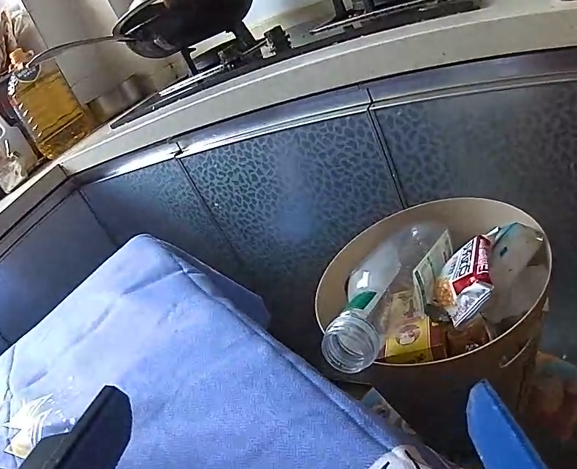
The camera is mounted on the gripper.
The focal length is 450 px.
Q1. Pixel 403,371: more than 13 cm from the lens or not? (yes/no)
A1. yes

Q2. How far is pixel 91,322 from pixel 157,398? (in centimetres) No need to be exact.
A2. 19

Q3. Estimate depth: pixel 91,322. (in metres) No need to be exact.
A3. 0.45

